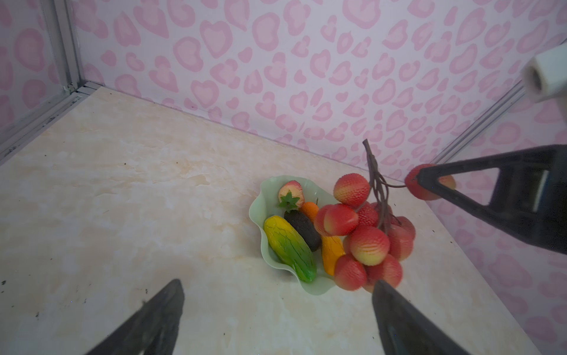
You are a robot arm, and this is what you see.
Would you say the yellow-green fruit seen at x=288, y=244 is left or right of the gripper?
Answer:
To bring the tool in line with the yellow-green fruit seen at x=288, y=244, nudge it right.
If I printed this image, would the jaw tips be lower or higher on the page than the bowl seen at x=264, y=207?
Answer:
The jaw tips are lower in the image.
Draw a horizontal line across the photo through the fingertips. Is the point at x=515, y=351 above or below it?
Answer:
In the photo, the point at x=515, y=351 is below the fingertips.
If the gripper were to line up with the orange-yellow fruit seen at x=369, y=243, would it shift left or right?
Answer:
The lateral correction needed for the orange-yellow fruit seen at x=369, y=243 is to the right.
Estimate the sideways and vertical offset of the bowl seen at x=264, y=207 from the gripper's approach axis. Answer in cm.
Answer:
Aligning the claw with the bowl seen at x=264, y=207 in the gripper's own frame takes 1.9 centimetres to the left and 13.0 centimetres down.
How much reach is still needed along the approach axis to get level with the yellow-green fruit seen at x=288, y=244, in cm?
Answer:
The remaining forward travel before the fingers are even with the yellow-green fruit seen at x=288, y=244 is 18.9 centimetres.
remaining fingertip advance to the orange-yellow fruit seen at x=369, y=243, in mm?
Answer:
Looking down the gripper's axis, the fingertips are behind the orange-yellow fruit seen at x=369, y=243 by 81 millimetres.
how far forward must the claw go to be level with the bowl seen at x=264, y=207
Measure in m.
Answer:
Counting only the direction the gripper points, the bowl seen at x=264, y=207 is ahead of the jaw tips by 0.252 metres.
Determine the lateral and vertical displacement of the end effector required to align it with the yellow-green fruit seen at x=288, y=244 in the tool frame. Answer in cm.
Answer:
The alignment correction needed for the yellow-green fruit seen at x=288, y=244 in the gripper frame is 2.3 centimetres to the right and 15.6 centimetres down.
